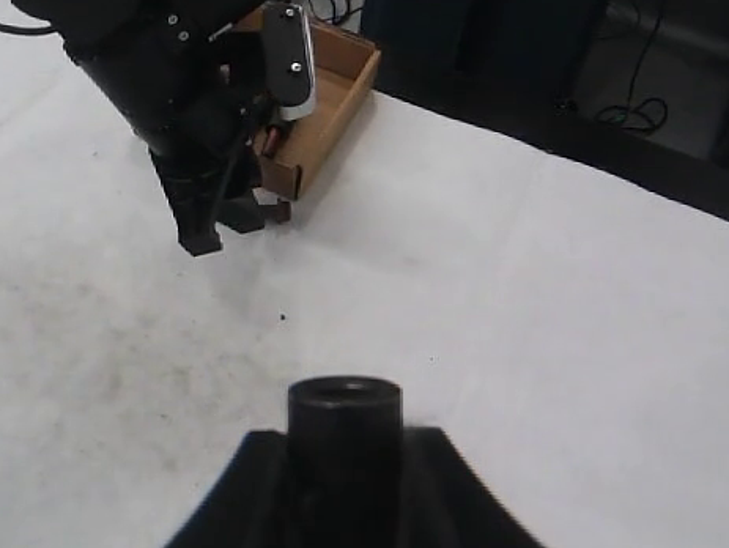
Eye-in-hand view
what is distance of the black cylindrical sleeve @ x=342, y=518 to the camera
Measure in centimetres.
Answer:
roughly 10.8 centimetres
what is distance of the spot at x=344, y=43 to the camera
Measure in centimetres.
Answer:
roughly 64.9 centimetres
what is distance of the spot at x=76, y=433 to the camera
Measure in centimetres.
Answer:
roughly 48.0 centimetres
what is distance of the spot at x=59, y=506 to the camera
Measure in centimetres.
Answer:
roughly 45.4 centimetres
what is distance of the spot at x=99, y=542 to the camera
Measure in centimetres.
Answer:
roughly 44.6 centimetres
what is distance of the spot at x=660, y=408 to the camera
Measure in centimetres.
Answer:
roughly 53.5 centimetres
